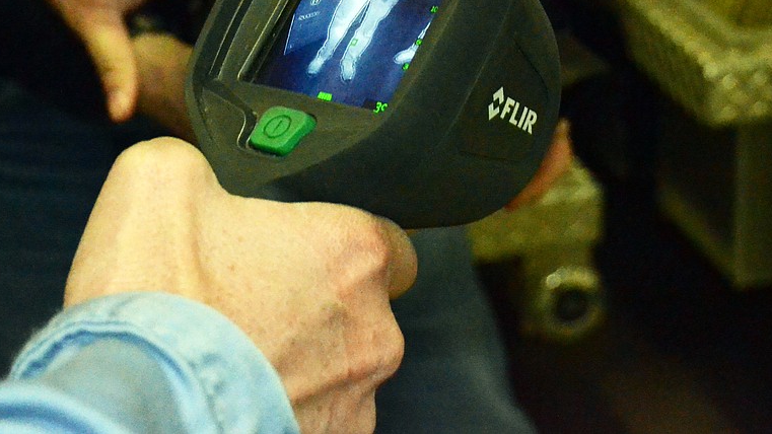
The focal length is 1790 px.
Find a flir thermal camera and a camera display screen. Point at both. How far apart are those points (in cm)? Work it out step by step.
Flir thermal camera: at (375, 63), depth ≈ 59.3 cm
Camera display screen: at (349, 39), depth ≈ 60.7 cm
Offset in the image plane ≈ 1.2 cm
Depth offset = 60.7 - 59.3 = 1.4 cm
Distance = √(offset in the image plane² + depth offset²) = √(1.2² + 1.4²) = 1.8 cm
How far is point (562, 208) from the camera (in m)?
1.258
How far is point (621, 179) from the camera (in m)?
1.438
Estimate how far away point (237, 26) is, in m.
0.620
